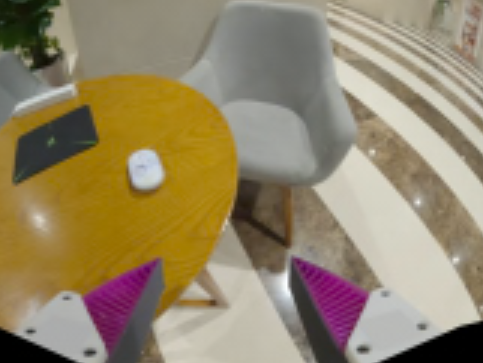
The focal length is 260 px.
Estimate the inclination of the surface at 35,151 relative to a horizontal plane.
1°
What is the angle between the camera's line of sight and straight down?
39°
